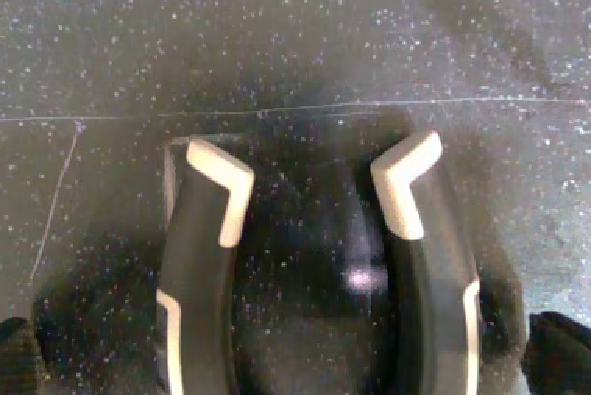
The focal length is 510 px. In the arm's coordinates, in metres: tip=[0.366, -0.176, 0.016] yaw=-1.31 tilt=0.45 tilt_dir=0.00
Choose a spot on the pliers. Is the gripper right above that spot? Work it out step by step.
Pliers: pixel (192, 269)
Where the gripper would land: (271, 344)
Error right in the image ≈ -0.014 m
Error up in the image ≈ 0.019 m
Image right, in the arm's axes = (cos(yaw), sin(yaw)) = (cos(-1.31), sin(-1.31)) = (0.258, -0.966)
Image up, in the arm's axes = (-sin(yaw), cos(yaw)) = (0.966, 0.258)
Move = error right × image right + error up × image up = -0.014 × (0.258, -0.966) + 0.019 × (0.966, 0.258) = (0.015, 0.018) m
Goal = tip + move = (0.366, -0.176) + (0.015, 0.018) = (0.381, -0.158) m
Distance to move = √(0.015² + 0.018²) = 0.023 m
Lined up (within 0.02 m)? 0.023 ≥ 0.02, so no
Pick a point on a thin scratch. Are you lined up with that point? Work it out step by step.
Thin scratch: pixel (512, 99)
Where the gripper would land: (271, 344)
Error right in the image ≈ 0.046 m
Error up in the image ≈ 0.049 m
Image right, in the arm's axes = (cos(yaw), sin(yaw)) = (cos(-1.31), sin(-1.31)) = (0.258, -0.966)
Image up, in the arm's axes = (-sin(yaw), cos(yaw)) = (0.966, 0.258)
Move = error right × image right + error up × image up = 0.046 × (0.258, -0.966) + 0.049 × (0.966, 0.258) = (0.059, -0.032) m
Goal = tip + move = (0.366, -0.176) + (0.059, -0.032) = (0.425, -0.208) m
Distance to move = √(0.059² + (-0.032)²) = 0.067 m
Lined up (within 0.02 m)? 0.067 ≥ 0.02, so no
